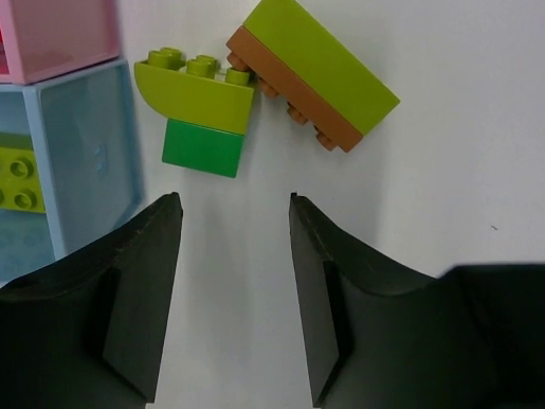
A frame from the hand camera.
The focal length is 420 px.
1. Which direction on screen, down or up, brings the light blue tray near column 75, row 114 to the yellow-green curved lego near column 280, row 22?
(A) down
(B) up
(B)
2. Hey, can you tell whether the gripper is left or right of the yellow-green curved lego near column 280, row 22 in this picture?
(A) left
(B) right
(A)
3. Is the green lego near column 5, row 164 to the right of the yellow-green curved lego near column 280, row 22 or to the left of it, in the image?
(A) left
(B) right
(A)
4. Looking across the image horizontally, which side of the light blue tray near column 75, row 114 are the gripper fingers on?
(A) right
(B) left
(A)
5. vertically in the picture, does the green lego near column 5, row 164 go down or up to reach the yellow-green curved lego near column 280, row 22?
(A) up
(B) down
(A)
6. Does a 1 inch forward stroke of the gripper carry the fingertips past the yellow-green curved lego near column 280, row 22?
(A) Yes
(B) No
(B)
